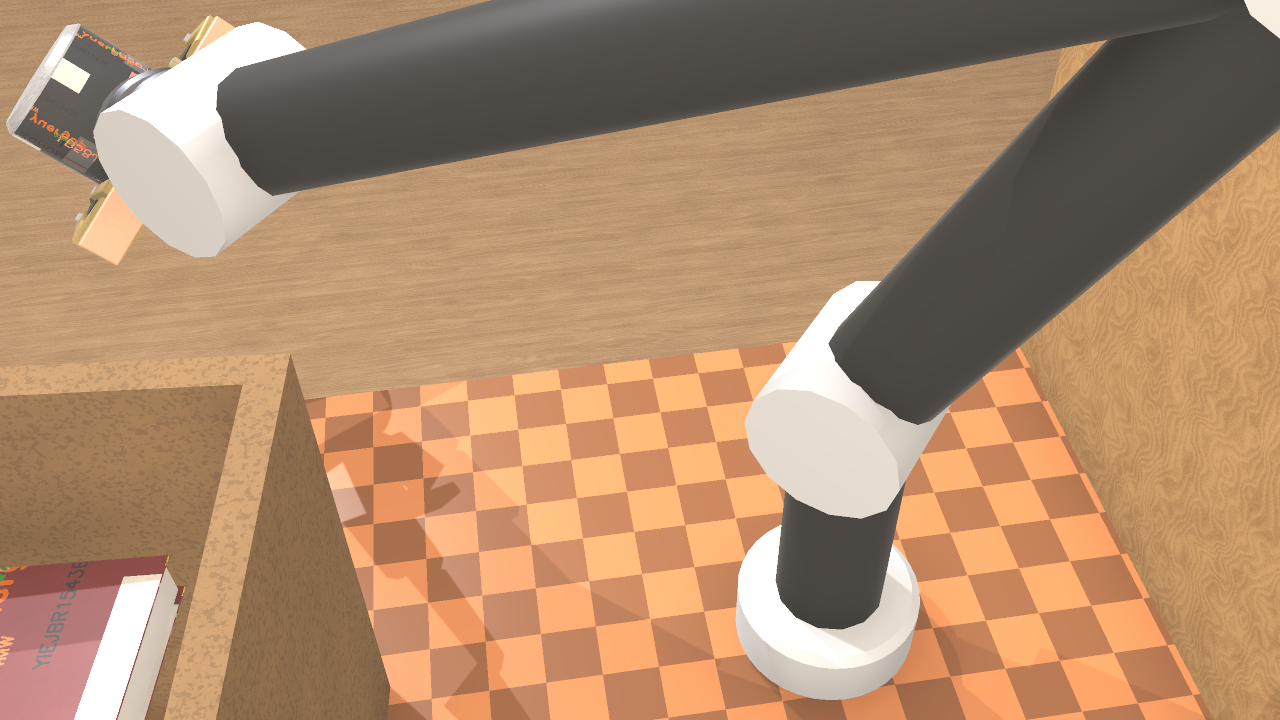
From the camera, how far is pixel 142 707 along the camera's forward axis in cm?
42.2

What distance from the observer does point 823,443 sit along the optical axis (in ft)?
1.528

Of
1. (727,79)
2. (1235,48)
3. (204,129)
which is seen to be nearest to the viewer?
(1235,48)

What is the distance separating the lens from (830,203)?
2.004 meters

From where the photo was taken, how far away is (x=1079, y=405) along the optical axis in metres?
0.668

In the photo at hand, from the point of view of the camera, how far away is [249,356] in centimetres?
43.0

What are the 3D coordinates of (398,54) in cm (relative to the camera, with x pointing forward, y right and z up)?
(41.0, -7.9, 10.0)

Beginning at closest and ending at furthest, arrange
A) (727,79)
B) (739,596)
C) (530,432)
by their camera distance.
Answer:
1. (727,79)
2. (739,596)
3. (530,432)

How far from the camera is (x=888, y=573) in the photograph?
585 mm

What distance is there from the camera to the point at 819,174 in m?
2.058

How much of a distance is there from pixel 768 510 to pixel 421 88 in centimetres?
33.2

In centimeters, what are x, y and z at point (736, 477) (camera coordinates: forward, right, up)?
(67.2, 5.2, -6.3)

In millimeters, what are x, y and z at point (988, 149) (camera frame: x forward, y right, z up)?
(2099, 583, 352)

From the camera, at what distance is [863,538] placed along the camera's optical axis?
517mm

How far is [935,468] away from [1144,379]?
123mm

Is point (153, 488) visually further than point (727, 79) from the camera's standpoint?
Yes

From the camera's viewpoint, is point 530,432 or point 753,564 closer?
point 753,564

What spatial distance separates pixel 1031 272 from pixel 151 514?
1.060ft

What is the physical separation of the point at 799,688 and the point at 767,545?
68mm

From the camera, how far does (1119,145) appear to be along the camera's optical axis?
1.112ft

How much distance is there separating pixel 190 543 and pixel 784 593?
0.256 meters

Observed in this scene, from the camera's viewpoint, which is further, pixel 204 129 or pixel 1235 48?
pixel 204 129

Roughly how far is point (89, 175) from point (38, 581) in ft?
0.902
